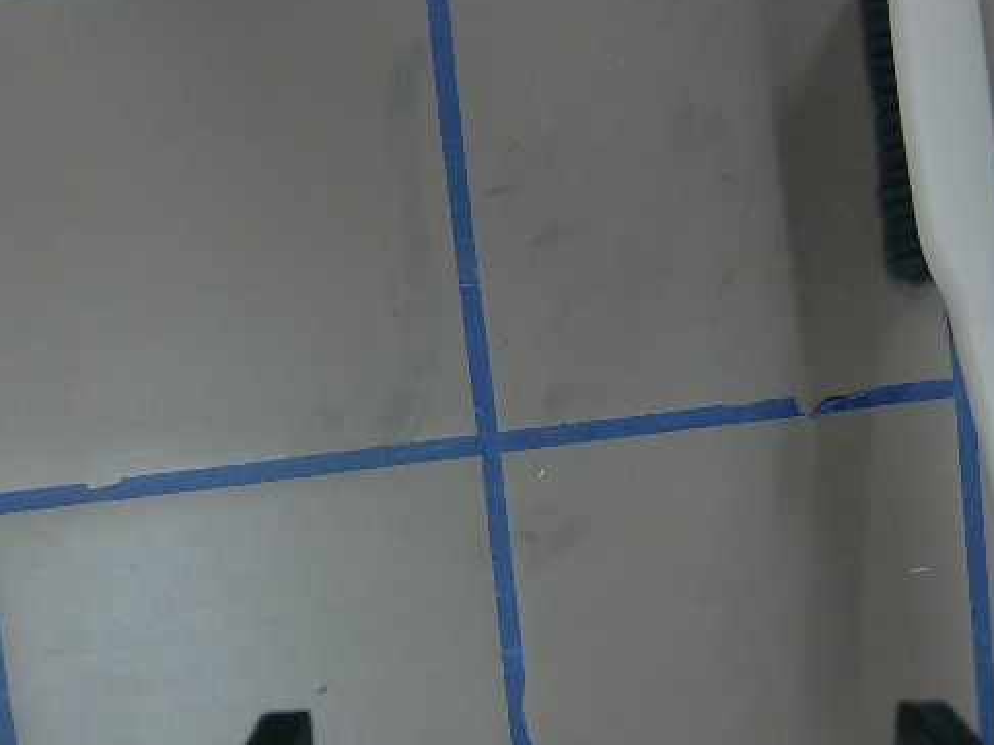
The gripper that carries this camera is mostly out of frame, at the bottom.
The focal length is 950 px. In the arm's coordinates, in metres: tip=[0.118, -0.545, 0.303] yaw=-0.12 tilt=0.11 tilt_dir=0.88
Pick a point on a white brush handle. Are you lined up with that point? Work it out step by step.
White brush handle: at (943, 85)
Where the gripper would land: (518, 503)
Offset right in the picture ≈ 0.188 m
Offset up in the picture ≈ 0.189 m
Picture right, in the arm's axes = (cos(yaw), sin(yaw)) = (cos(-0.12), sin(-0.12)) = (0.993, -0.120)
Picture up, in the arm's axes = (-sin(yaw), cos(yaw)) = (0.120, 0.993)
Move = offset right × picture right + offset up × picture up = 0.188 × (0.993, -0.120) + 0.189 × (0.120, 0.993) = (0.209, 0.165) m
Target = tip + move = (0.118, -0.545) + (0.209, 0.165) = (0.327, -0.380) m
Length of the move = √(0.209² + 0.165²) = 0.266 m
Lined up (within 0.02 m)? 0.266 ≥ 0.02, so no
